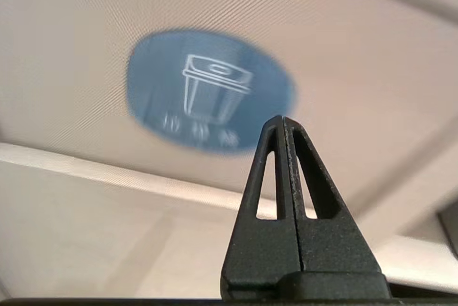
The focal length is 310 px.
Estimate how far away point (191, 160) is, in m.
0.234
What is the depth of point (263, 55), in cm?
16.1
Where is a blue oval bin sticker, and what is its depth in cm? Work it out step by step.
Position in the image: (208, 86)
Edges: (127, 71), (289, 110)
Span in pixels = √((289 − 127)² + (110 − 71)²) = 167 px
Physical span ≈ 9.5 cm
Distance from the camera = focal length × physical span / span in pixels = 310 × 9.5 / 167 = 17.6 cm
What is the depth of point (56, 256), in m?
0.324
